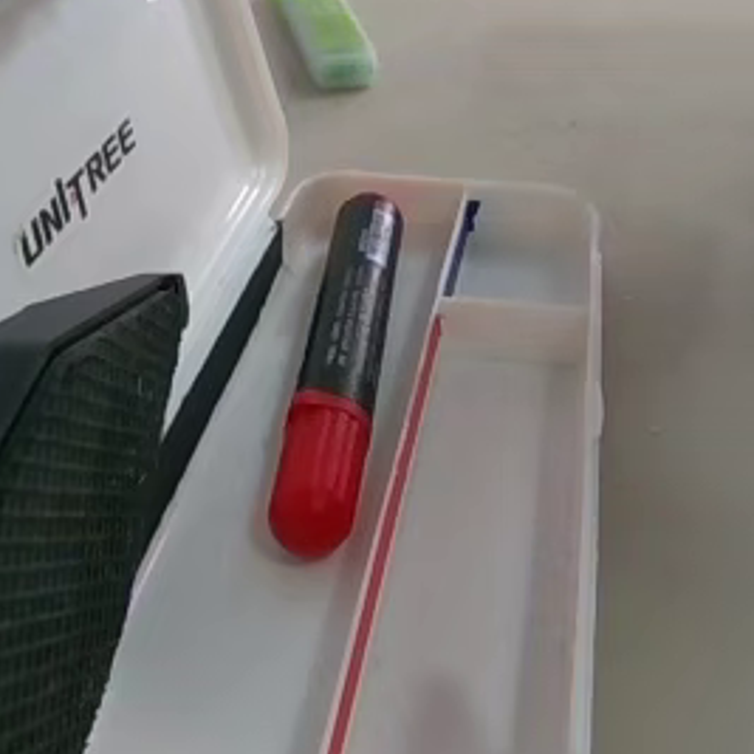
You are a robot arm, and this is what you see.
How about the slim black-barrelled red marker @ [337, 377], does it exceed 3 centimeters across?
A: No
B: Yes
A
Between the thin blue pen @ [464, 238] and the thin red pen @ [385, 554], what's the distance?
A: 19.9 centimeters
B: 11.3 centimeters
B
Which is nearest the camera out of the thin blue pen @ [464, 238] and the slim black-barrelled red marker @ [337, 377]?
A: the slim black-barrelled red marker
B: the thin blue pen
A
